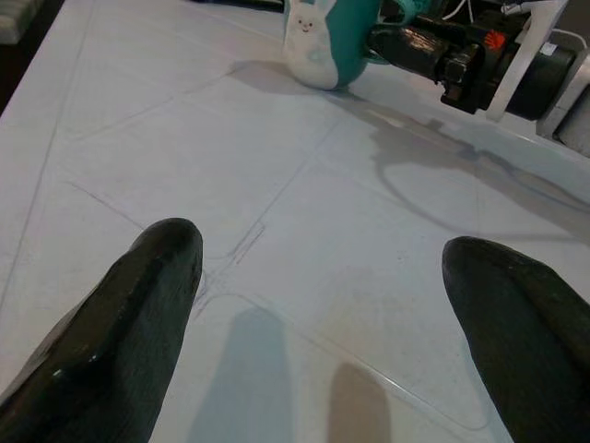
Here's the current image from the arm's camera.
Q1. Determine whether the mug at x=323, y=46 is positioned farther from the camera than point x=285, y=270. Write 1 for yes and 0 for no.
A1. 1

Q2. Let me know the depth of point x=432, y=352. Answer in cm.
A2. 13.7cm

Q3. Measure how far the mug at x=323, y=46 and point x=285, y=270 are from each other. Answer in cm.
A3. 19.7cm

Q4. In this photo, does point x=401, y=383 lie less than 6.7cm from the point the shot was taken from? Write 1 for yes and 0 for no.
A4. 0

